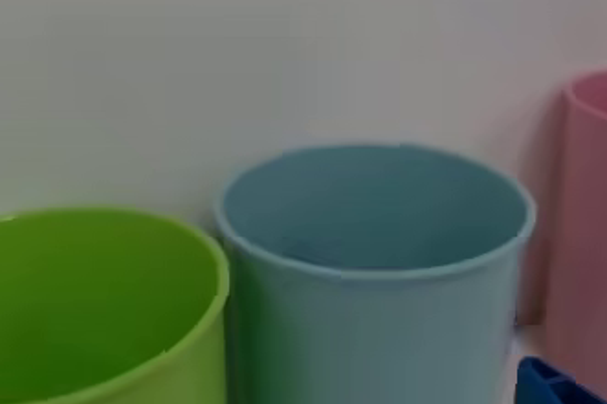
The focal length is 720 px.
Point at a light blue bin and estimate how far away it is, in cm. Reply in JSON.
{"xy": [371, 327], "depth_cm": 32.3}
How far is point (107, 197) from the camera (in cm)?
41.7
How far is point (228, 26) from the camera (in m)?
0.416
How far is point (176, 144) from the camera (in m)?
0.427
